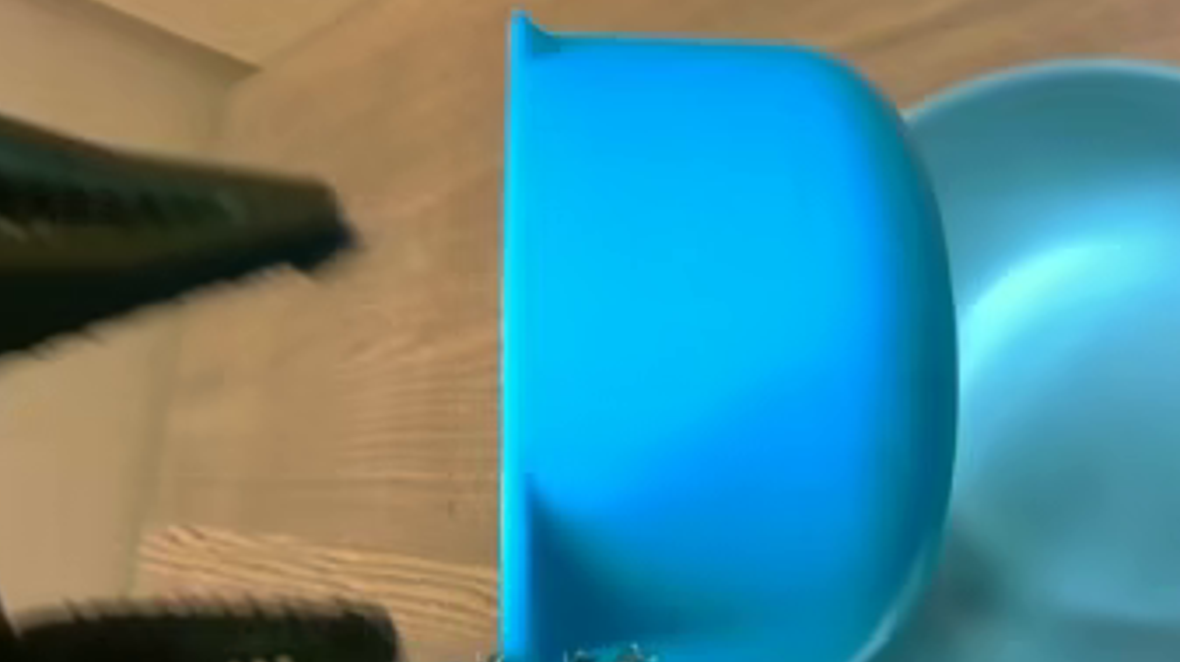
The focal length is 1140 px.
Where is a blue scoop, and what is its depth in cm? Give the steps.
Pixel: (726, 267)
Edges: (505, 357), (954, 357)
Size in pixels = 954 - 505 = 449 px
Real size ≈ 4.2 cm
Distance from the camera = focal length · real size / size in pixels = 1140 · 4.2 / 449 = 10.7 cm
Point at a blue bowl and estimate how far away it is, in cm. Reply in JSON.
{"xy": [1157, 649], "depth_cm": 26.2}
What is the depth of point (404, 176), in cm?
68.2
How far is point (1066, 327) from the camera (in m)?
0.296
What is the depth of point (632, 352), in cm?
9.7
